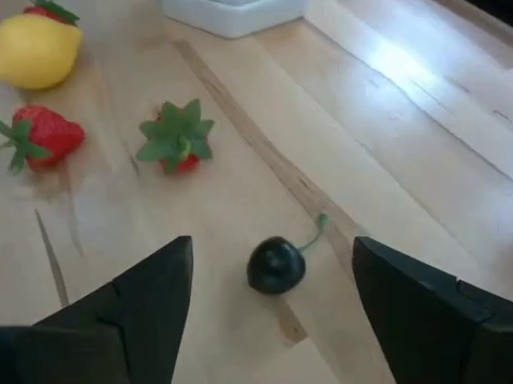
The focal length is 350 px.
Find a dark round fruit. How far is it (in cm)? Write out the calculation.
Pixel: (276, 267)
Endpoints: (259, 289), (292, 245)
Apparent size = sqrt((292 - 259)^2 + (289 - 245)^2) = 55 px
True size: about 2.4 cm
Depth = focal length * true size / apparent size = 350 * 2.4 / 55 = 15.3 cm
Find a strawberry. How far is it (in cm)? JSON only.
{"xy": [44, 137], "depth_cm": 18.2}
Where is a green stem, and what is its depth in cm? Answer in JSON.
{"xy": [323, 218], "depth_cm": 18.0}
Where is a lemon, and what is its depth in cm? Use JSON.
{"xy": [32, 49], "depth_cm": 21.0}
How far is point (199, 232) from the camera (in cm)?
17.6
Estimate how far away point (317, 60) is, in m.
0.252
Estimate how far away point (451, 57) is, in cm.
25.4
